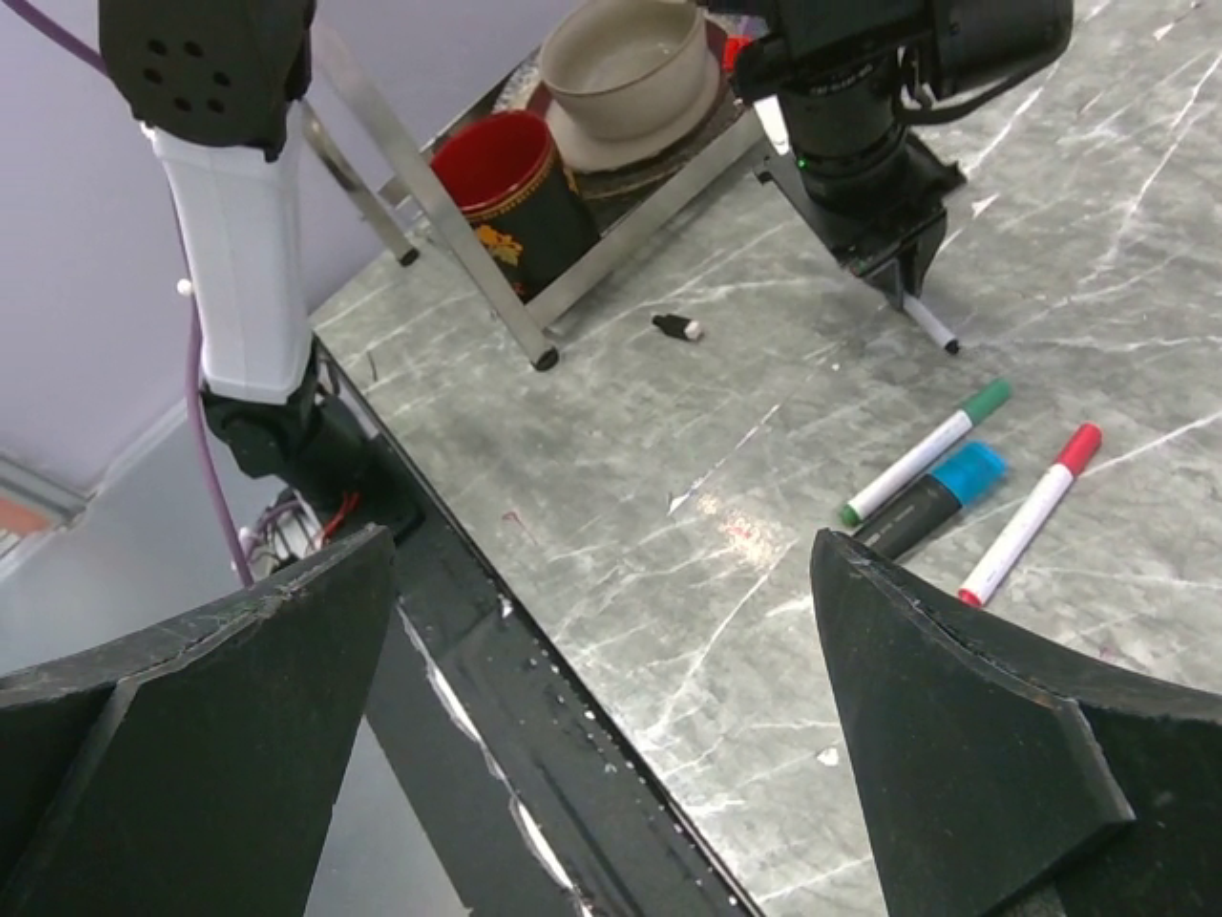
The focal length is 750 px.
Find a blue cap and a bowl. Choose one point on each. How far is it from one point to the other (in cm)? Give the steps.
Blue cap: pixel (974, 469), depth ≈ 40.4 cm
Bowl: pixel (625, 62), depth ≈ 67.8 cm
Difference across the image ≈ 41.0 cm
Depth difference = 67.8 − 40.4 = 27.4 cm
Distance = √(difference across the image² + depth difference²) = √(41.0² + 27.4²) = 49.3 cm
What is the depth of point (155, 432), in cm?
78.4
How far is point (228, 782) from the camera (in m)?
0.089
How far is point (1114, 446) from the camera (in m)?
0.397
